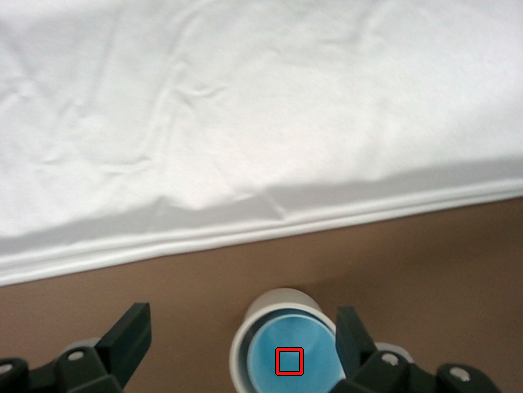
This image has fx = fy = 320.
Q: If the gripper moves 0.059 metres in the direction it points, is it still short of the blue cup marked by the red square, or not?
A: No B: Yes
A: B
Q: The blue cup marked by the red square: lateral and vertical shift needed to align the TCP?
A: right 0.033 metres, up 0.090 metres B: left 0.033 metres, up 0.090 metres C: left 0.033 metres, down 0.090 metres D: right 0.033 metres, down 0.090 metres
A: D
